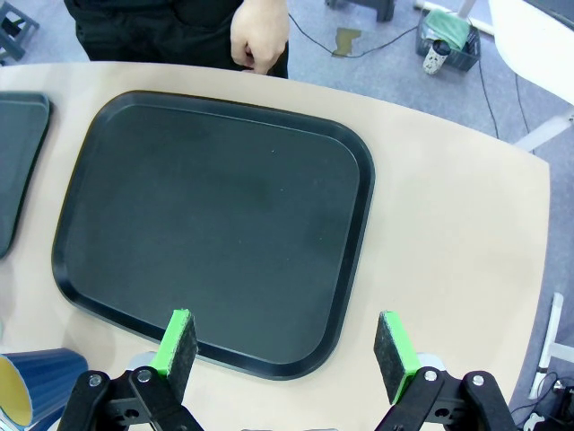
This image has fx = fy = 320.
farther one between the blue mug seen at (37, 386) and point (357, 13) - point (357, 13)
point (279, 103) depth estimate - 34.8 cm
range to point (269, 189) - 33.0 cm
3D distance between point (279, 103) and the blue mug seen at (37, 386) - 39.6 cm
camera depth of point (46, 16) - 157.2 cm
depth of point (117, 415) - 8.3 cm
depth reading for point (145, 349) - 31.7 cm
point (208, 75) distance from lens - 36.2 cm
